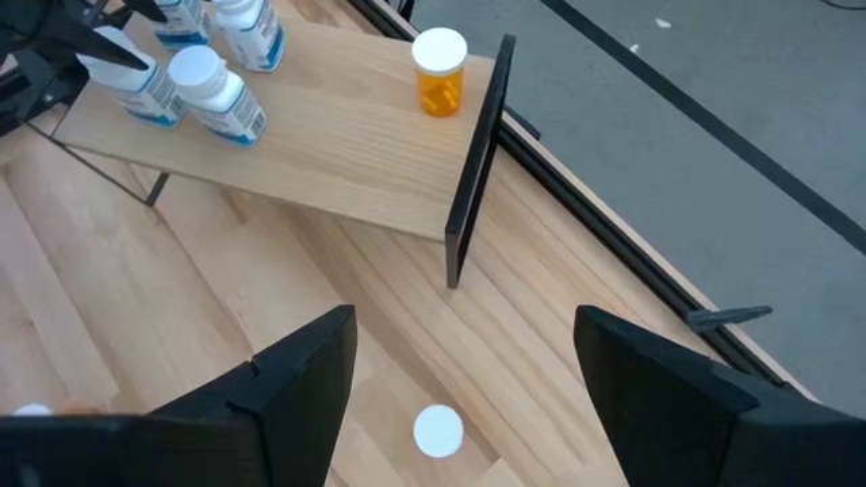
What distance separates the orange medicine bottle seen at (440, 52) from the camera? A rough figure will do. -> 35 cm
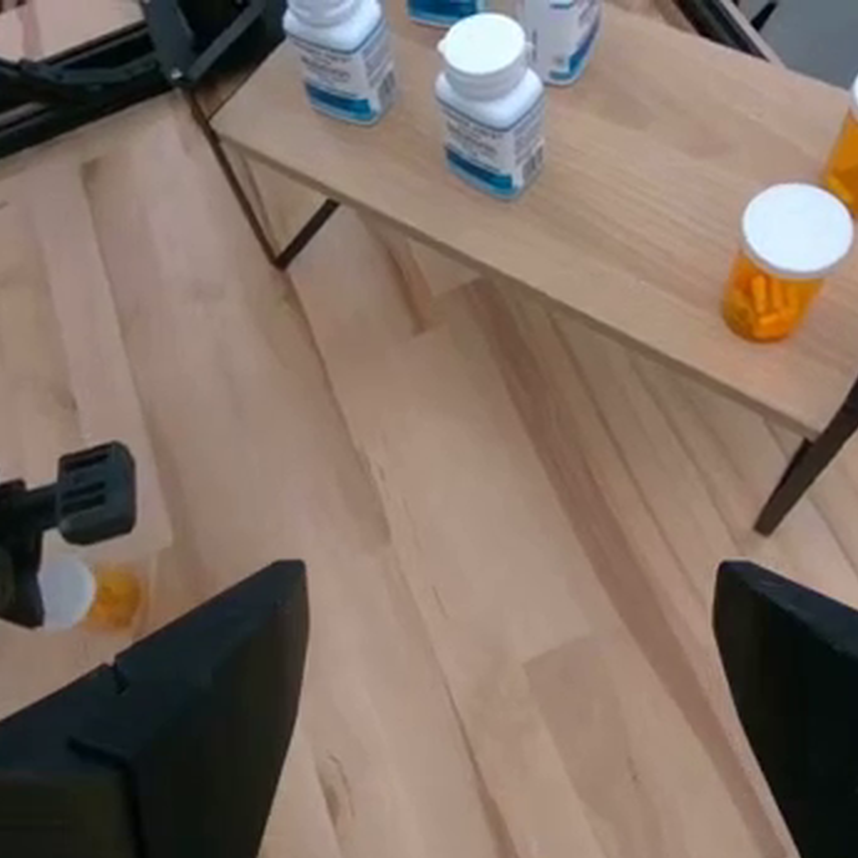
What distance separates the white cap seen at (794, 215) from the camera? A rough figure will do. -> 34 cm
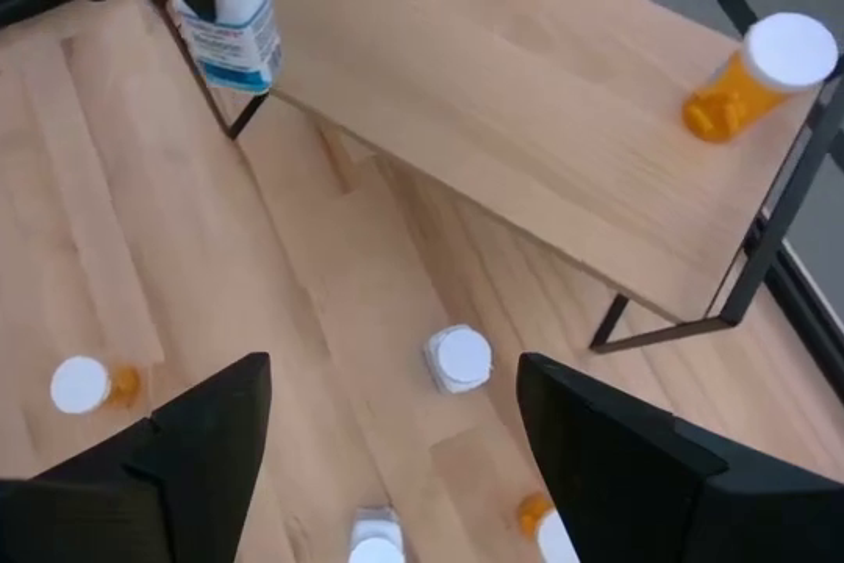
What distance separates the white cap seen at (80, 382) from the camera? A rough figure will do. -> 39 cm
